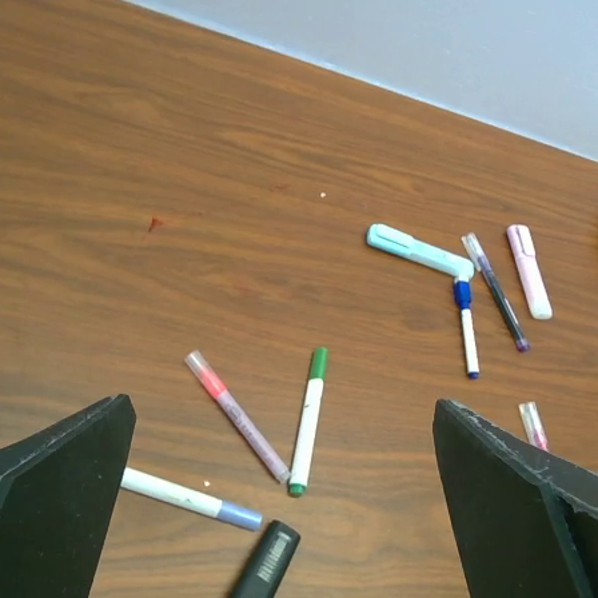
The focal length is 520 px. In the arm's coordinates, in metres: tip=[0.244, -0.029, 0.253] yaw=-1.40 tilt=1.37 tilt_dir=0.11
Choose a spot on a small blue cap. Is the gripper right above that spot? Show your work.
Small blue cap: at (235, 514)
Going straight down, the gripper lands at: (184, 531)
Gap right in the image ≈ 0.033 m
Gap up in the image ≈ 0.013 m
Image right, in the arm's axes = (cos(yaw), sin(yaw)) = (cos(-1.40), sin(-1.40)) = (0.170, -0.985)
Image up, in the arm's axes = (-sin(yaw), cos(yaw)) = (0.985, 0.170)
Move = gap right × image right + gap up × image up = 0.033 × (0.170, -0.985) + 0.013 × (0.985, 0.170) = (0.018, -0.030) m
New position = tip + move = (0.244, -0.029) + (0.018, -0.030) = (0.262, -0.059) m
Length of the move = √(0.018² + (-0.030)²) = 0.035 m
Lined up (within 0.02 m)? 0.035 ≥ 0.02, so no
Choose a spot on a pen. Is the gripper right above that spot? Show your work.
Pen: at (196, 361)
Going straight down, the gripper lands at: (184, 531)
Gap right in the image ≈ -0.005 m, ignoring height (the point only appears right of the landing spot because of the viewpoint)
Gap up in the image ≈ 0.123 m
Image right, in the arm's axes = (cos(yaw), sin(yaw)) = (cos(-1.40), sin(-1.40)) = (0.170, -0.985)
Image up, in the arm's axes = (-sin(yaw), cos(yaw)) = (0.985, 0.170)
Move = gap right × image right + gap up × image up = -0.005 × (0.170, -0.985) + 0.123 × (0.985, 0.170) = (0.120, 0.026) m
New position = tip + move = (0.244, -0.029) + (0.120, 0.026) = (0.364, -0.003) m
Length of the move = √(0.120² + 0.026²) = 0.123 m
Lined up (within 0.02 m)? 0.123 ≥ 0.02, so no
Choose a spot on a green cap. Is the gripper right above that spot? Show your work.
Green cap: at (321, 354)
Going straight down, the gripper lands at: (184, 531)
Gap right in the image ≈ 0.096 m
Gap up in the image ≈ 0.145 m
Image right, in the arm's axes = (cos(yaw), sin(yaw)) = (cos(-1.40), sin(-1.40)) = (0.170, -0.985)
Image up, in the arm's axes = (-sin(yaw), cos(yaw)) = (0.985, 0.170)
Move = gap right × image right + gap up × image up = 0.096 × (0.170, -0.985) + 0.145 × (0.985, 0.170) = (0.159, -0.070) m
New position = tip + move = (0.244, -0.029) + (0.159, -0.070) = (0.403, -0.099) m
Length of the move = √(0.159² + (-0.070)²) = 0.174 m
Lined up (within 0.02 m)? 0.174 ≥ 0.02, so no
